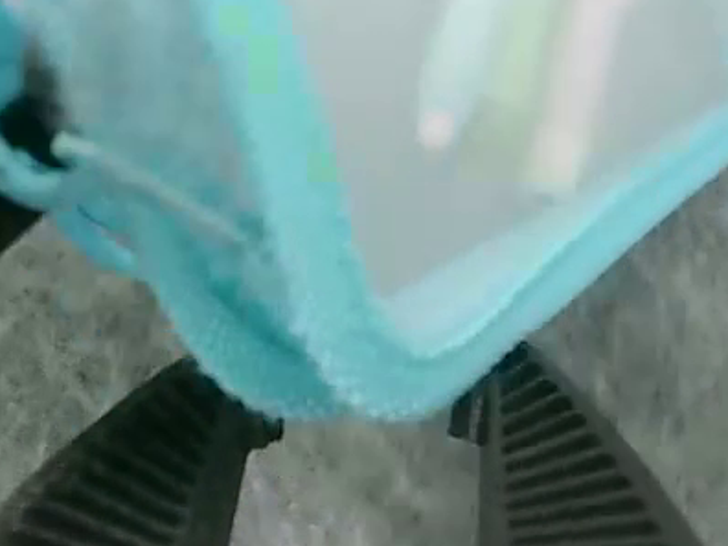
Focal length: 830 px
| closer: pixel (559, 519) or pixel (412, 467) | Pixel (559, 519) |
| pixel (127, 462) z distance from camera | 96 mm |
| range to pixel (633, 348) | 223 mm |
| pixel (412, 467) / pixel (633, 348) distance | 68 mm |
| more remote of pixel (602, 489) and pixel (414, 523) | Pixel (414, 523) |
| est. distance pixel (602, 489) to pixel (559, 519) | 7 mm |
